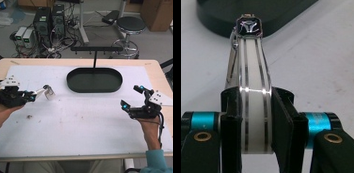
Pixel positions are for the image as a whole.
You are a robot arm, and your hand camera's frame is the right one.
> What's the camera depth reading for the spot at pixel column 315, row 167, in cm?
about 7.4 cm
> Which is the more distant of the watch @ column 250, row 27 and the spot at pixel column 239, row 148?
the watch @ column 250, row 27
> Give me the range from the camera to the spot at pixel column 232, row 91. [cm]
about 8.8 cm
> Is the spot at pixel column 350, row 129 nearer than 60 cm to the camera or not?
yes
> What is the true 3D distance from the watch @ column 250, row 27 to the spot at pixel column 198, row 1, in cm?
about 23.0 cm
> camera to the spot at pixel column 198, row 1 distance pls
[cm]
about 30.7 cm
